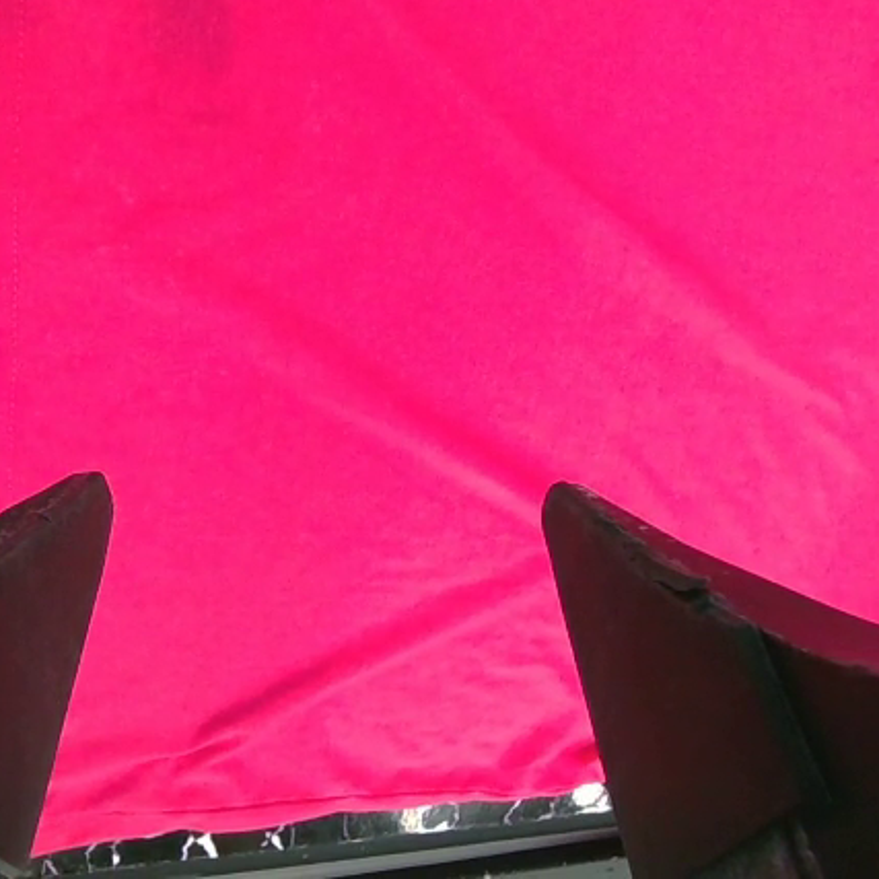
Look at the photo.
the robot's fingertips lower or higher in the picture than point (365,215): Lower
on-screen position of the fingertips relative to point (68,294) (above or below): Below
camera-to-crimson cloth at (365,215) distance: 28.2 cm
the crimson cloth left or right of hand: Right
